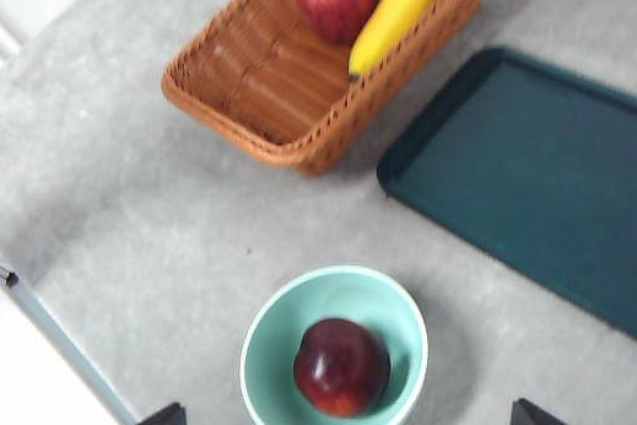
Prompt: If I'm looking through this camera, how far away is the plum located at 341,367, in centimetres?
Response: 33.5 cm

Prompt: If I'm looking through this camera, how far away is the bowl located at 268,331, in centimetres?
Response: 37.9 cm

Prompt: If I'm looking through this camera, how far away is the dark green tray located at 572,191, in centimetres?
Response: 39.8 cm

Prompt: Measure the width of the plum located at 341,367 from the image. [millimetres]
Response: 62 mm

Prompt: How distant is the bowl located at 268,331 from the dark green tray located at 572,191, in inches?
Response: 9.4 in

